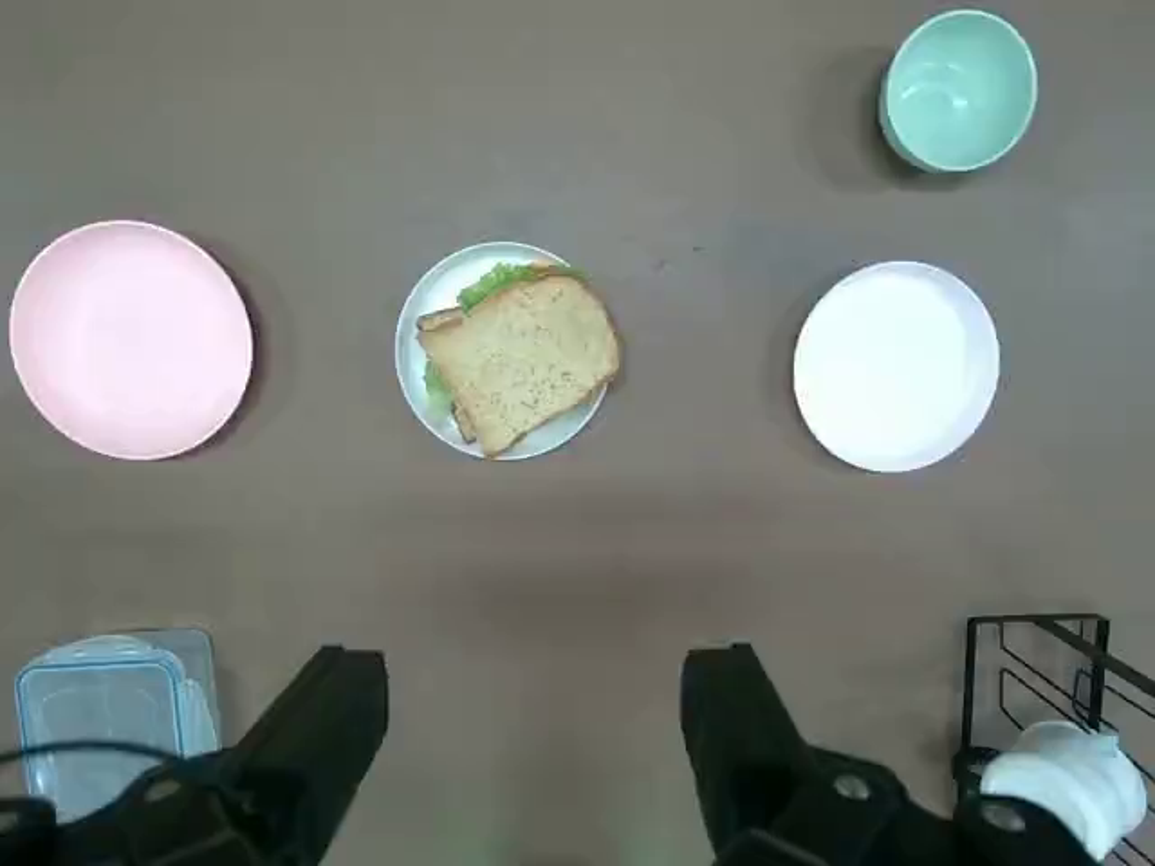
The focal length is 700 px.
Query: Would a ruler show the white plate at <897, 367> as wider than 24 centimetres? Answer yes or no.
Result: no
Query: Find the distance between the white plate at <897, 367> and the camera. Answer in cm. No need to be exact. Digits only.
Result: 62
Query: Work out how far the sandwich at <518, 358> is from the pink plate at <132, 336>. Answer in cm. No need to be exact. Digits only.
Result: 34
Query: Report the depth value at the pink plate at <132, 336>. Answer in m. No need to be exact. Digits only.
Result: 0.60
